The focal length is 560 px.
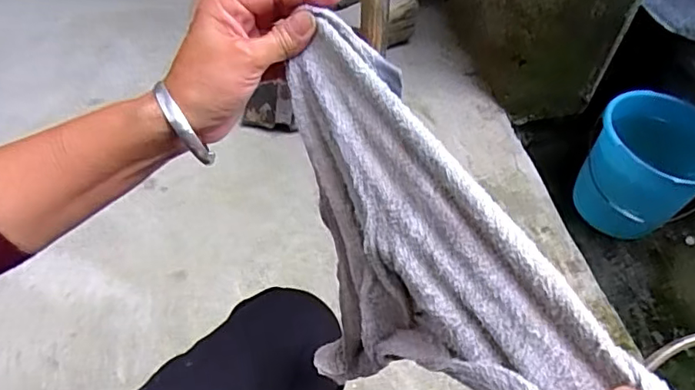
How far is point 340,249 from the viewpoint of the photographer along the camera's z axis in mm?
390

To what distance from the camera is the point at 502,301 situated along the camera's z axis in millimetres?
290

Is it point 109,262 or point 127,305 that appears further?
point 109,262

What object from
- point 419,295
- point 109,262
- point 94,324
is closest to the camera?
point 419,295

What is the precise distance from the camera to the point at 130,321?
2.959 feet

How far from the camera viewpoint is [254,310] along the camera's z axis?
0.504 meters

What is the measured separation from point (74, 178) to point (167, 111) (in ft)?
0.241

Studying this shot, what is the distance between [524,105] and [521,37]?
22.4 centimetres

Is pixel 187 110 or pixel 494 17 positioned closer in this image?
pixel 187 110

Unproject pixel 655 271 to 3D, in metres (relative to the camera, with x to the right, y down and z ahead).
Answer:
(0.747, 0.187, 1.372)

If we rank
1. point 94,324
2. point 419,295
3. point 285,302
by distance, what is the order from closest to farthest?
point 419,295 < point 285,302 < point 94,324

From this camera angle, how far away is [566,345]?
0.276 meters

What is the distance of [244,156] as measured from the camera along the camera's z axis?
1.230 m

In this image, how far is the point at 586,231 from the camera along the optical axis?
1419 millimetres

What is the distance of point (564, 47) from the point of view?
51.98 inches

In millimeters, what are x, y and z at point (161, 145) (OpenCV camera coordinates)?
(-117, -31, 352)

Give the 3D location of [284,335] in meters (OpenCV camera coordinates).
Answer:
(-0.055, 0.122, 0.482)

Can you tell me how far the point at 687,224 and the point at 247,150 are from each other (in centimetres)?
115.7

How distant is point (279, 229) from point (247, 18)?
0.743 metres

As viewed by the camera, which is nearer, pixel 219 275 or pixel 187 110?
pixel 187 110

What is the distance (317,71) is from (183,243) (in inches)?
31.31

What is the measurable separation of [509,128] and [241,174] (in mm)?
646

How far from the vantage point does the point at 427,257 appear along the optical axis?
0.316 meters
